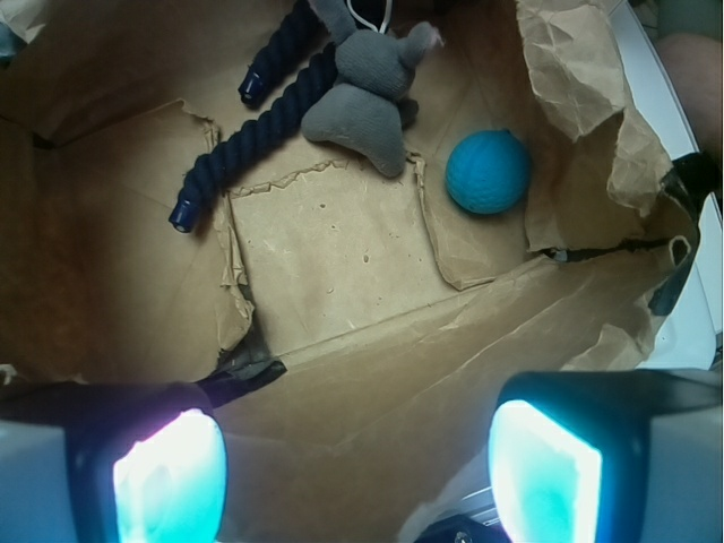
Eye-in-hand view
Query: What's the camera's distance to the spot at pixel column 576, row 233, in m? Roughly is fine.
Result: Roughly 0.16m.
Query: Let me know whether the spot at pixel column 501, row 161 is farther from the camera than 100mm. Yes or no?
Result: Yes
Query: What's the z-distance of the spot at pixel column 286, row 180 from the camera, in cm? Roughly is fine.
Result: Its depth is about 21cm.
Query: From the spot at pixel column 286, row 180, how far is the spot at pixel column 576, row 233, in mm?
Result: About 147mm, straight-line.
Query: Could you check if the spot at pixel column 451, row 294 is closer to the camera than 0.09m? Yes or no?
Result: No
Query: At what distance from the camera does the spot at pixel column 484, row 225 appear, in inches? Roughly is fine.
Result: I'd estimate 8in.
